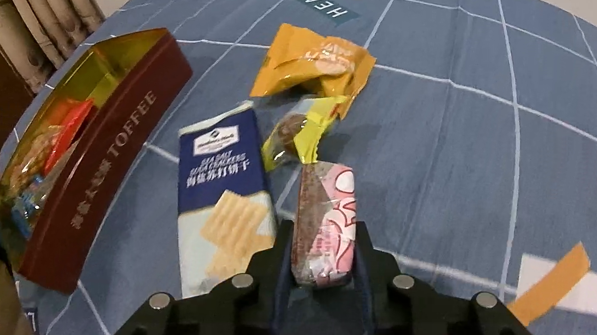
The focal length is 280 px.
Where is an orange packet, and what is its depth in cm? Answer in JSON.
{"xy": [330, 66], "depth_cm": 16.3}
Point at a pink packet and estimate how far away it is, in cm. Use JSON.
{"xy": [325, 228], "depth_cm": 9.8}
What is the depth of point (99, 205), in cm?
15.1
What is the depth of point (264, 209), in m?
0.127
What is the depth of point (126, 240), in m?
0.142
